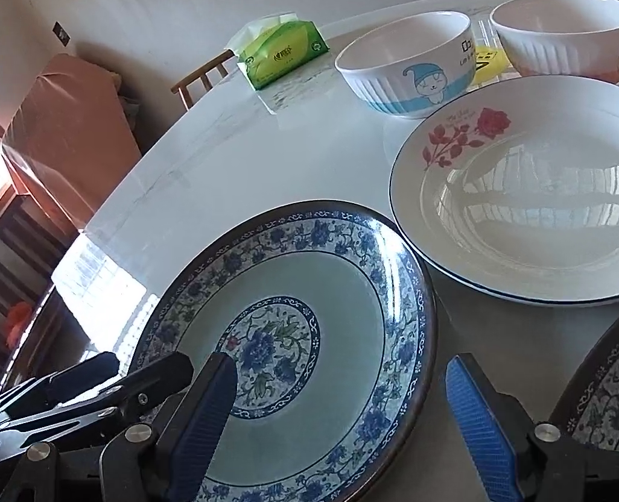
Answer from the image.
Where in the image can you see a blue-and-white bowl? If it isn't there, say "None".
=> column 408, row 64
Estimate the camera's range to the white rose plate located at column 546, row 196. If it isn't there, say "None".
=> 16.3 cm
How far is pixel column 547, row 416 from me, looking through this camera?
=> 10.4 cm
